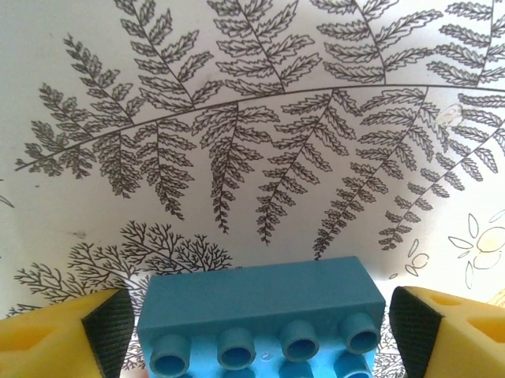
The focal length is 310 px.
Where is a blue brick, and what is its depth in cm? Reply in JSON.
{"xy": [271, 318], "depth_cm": 7.7}
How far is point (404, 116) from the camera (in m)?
0.078
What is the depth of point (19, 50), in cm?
6.3
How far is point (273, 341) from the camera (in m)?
0.080
